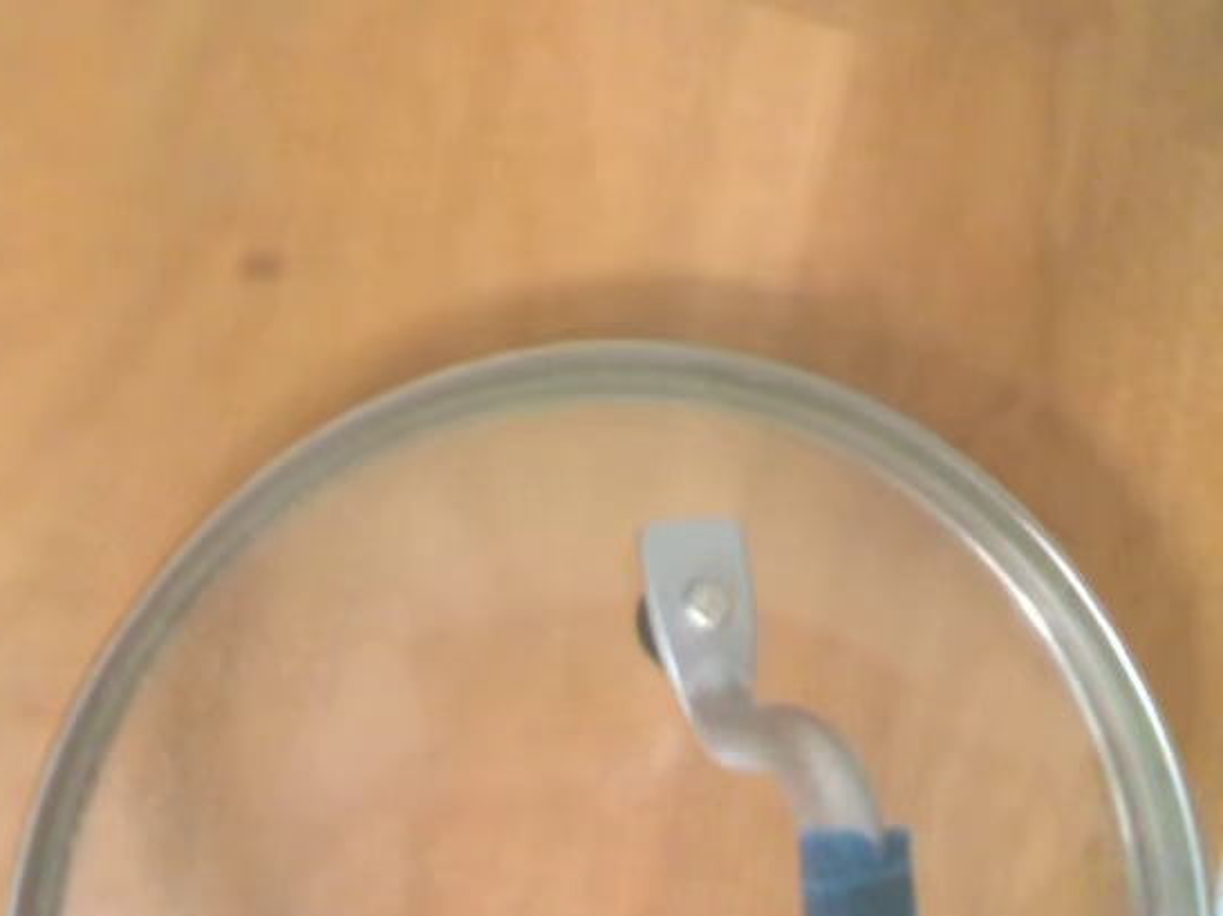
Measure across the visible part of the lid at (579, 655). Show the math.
True size: about 14.8 cm
Opposite edges: (106, 655), (1123, 655)
Size in pixels = 1123 - 106 = 1017 px
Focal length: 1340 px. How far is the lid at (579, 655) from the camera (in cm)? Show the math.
Distance = focal length * true size / size in pixels = 1340 * 14.8 / 1017 = 19.5 cm
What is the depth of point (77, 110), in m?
0.18
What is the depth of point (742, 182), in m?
0.20
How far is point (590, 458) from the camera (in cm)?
19.5
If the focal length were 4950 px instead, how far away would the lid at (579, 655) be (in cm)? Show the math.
Distance = focal length * true size / size in pixels = 4950 * 14.8 / 1017 = 72.0 cm
